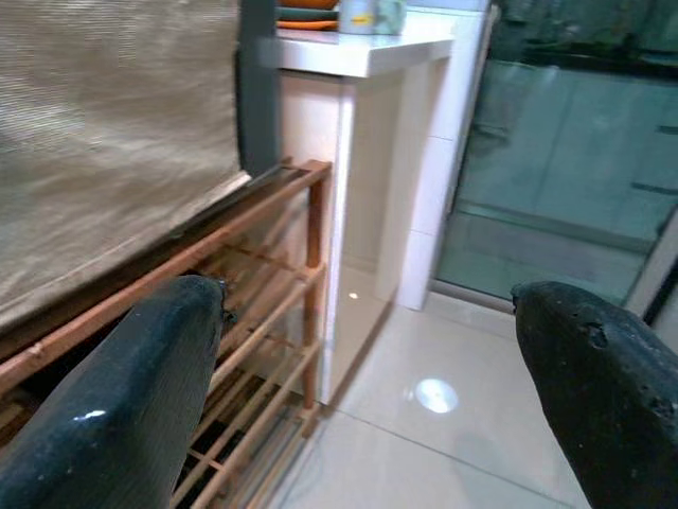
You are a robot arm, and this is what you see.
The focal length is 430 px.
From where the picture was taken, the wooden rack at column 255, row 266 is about 74.9 centimetres away.
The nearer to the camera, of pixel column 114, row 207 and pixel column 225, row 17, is pixel column 114, row 207.
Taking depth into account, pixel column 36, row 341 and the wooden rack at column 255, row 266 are 45.8 centimetres apart.
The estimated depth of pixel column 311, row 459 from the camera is 88.1 centimetres.
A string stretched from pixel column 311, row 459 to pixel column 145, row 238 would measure 69.3 centimetres.
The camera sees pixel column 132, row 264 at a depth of 37.2 centimetres.
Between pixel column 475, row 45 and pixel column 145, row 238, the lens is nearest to pixel column 145, row 238.
